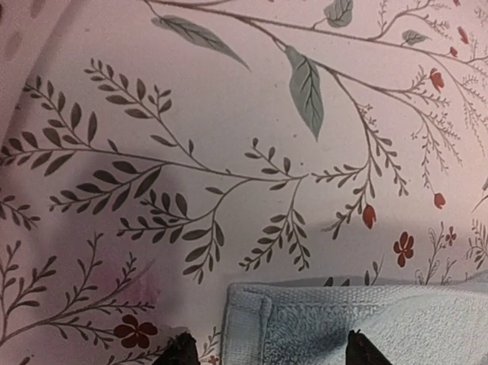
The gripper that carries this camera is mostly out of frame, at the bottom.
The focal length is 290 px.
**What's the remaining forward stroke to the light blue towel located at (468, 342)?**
About 4 cm.

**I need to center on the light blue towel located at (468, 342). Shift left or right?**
Right.

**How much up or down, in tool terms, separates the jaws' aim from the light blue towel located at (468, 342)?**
8 cm down.

